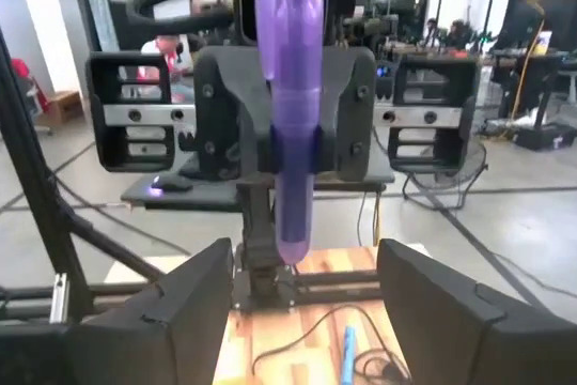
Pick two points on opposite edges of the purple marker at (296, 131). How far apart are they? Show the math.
Real size: about 1.1 cm
Opposite edges: (275, 130), (316, 132)
Size in the image = sqrt((316 - 275)^2 + (132 - 130)^2) = 41 px
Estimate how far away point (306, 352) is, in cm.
60.2
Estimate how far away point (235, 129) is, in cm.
15.3
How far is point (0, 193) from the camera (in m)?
3.15
